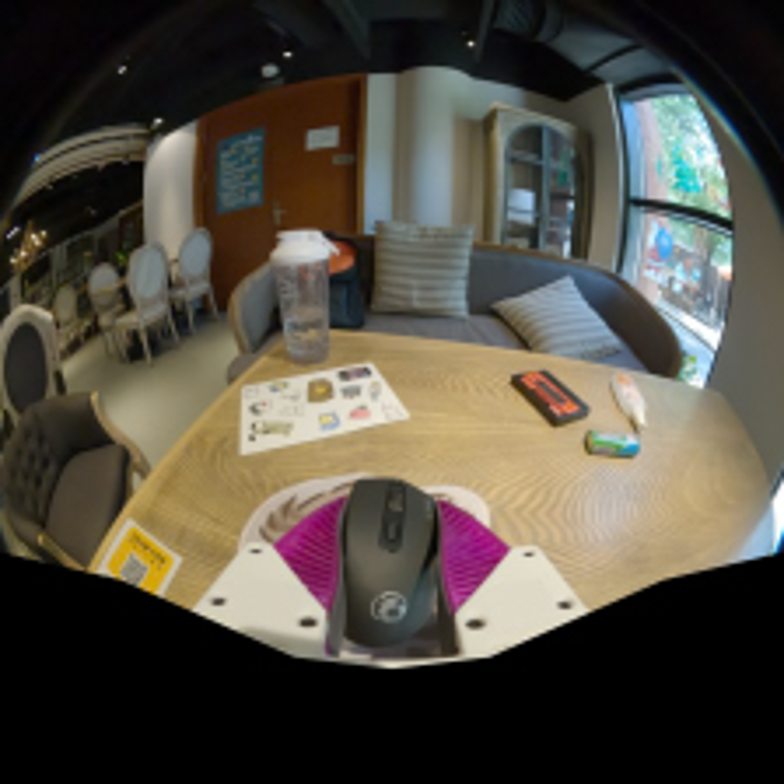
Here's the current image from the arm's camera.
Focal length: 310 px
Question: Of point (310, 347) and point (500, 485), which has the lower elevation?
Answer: point (500, 485)

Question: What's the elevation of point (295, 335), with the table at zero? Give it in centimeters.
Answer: 5.8

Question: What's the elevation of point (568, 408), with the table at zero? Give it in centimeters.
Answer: 1.5

